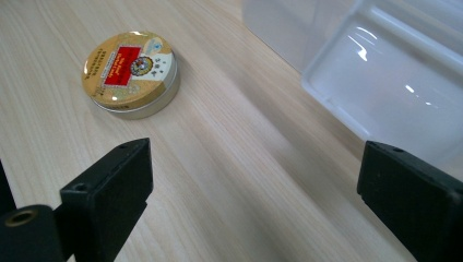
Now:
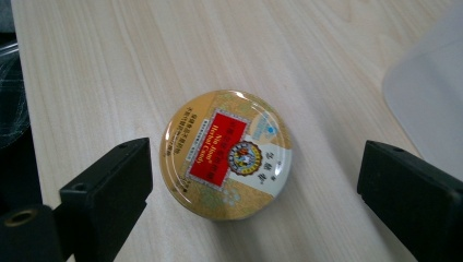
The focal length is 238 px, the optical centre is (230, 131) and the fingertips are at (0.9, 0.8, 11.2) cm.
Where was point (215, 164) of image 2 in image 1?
[121, 74]
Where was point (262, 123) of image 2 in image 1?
[151, 44]
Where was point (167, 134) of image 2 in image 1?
[85, 68]
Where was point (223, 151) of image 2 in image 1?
[126, 66]
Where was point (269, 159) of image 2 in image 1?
[157, 62]
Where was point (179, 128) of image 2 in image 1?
[94, 61]
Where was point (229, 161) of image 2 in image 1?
[131, 70]
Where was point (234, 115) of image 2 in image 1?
[131, 45]
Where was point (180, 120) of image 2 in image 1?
[94, 57]
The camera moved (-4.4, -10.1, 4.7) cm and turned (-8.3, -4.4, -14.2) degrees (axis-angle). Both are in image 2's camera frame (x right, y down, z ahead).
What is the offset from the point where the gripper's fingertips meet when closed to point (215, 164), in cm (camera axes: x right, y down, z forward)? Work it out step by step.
Same point in image 1: (121, 74)
Lens distortion: small
Corrected for the turn = (121, 74) rotated by (8.3, 4.4, 14.2) degrees = (159, 15)
Shift in y = 15 - 164 = -149 px
Pixels from centre = 15 - 131 = -116 px
Depth = (focal length * move down - pixels from centre * move ahead) / shift = (238 * (-10.1) - (-116) * 4.7) / (-149) = (-2403.8 - (-545.2)) / (-149) = -1858.6 / (-149) = 12.5 cm
Right of the camera = (x - centre x) * depth / focal length = (215 - 230) * 12.5 / 238 = -0.8 cm
Down from the camera = (y - centre y) * depth / focal length = (164 - 131) * 12.5 / 238 = 1.7 cm
From the fingertips = (right, down, depth) - fingertips = (-0.8, 1.7, 12.5) - (0.9, 0.8, 11.2) = (-1.7, 0.9, 1.3) cm
Would closing now pinch that exact spot? maybe
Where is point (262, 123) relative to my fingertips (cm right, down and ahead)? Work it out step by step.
Same point in image 1: (151, 44)
Lens distortion: small
Corrected for the turn = (151, 44) rotated by (8.3, 4.4, 14.2) degrees = (195, -11)
Shift in y = -11 - 123 = -134 px
Pixels from centre = -11 - 131 = -142 px
Depth = (focal length * move down - pixels from centre * move ahead) / shift = (238 * (-10.1) - (-142) * 4.7) / (-134) = (-2403.8 - (-667.4)) / (-134) = -1736.4 / (-134) = 13.0 cm
Right of the camera = (x - centre x) * depth / focal length = (262 - 230) * 13.0 / 238 = 1.7 cm
Down from the camera = (y - centre y) * depth / focal length = (123 - 131) * 13.0 / 238 = -0.4 cm
From the fingertips = (right, down, depth) - fingertips = (1.7, -0.4, 13.0) - (0.9, 0.8, 11.2) = (0.8, -1.2, 1.8) cm
Would closing now pinch that exact spot? no
